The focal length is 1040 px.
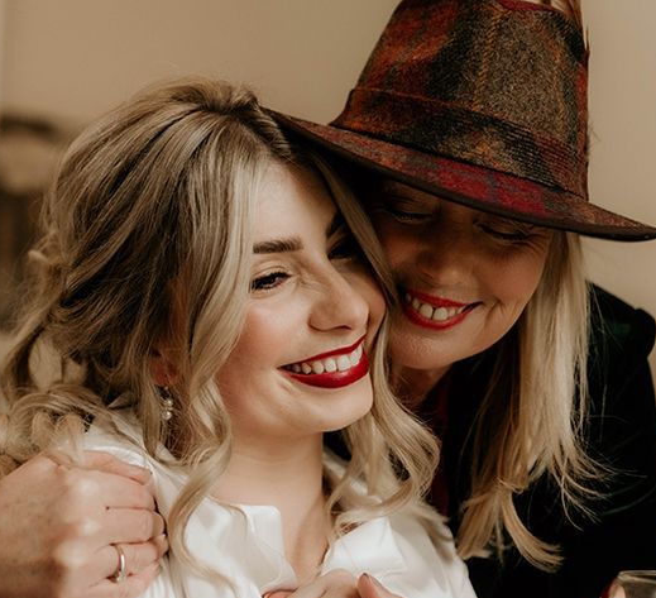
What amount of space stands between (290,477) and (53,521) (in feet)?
1.17

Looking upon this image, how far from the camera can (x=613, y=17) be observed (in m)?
3.83

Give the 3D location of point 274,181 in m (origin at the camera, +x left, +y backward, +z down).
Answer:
(0.07, -1.29, -0.15)

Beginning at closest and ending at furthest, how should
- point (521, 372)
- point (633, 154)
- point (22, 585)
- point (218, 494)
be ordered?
1. point (22, 585)
2. point (218, 494)
3. point (521, 372)
4. point (633, 154)

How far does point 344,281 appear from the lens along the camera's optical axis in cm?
131

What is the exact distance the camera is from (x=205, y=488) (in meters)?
1.28

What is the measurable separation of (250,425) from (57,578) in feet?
1.03

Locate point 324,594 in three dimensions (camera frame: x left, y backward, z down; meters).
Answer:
(0.00, -1.30, 0.36)

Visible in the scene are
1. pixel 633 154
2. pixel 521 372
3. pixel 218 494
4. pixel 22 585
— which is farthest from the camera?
pixel 633 154

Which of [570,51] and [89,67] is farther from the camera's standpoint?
[89,67]

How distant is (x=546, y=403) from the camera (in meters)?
1.62

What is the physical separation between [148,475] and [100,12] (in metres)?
2.89

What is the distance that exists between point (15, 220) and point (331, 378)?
259 cm

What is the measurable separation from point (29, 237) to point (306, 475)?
2.45 meters

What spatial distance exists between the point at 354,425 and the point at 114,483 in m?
0.44

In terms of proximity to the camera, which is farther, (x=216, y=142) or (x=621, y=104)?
(x=621, y=104)

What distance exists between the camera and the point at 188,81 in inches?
53.3

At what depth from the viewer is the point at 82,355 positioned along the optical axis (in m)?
1.45

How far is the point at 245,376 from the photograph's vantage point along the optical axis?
1.29 m

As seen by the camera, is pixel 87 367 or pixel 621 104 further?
pixel 621 104

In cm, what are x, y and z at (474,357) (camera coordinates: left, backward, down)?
(-25, -175, 10)

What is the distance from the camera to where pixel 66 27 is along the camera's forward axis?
375 cm

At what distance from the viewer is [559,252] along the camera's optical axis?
1.60m
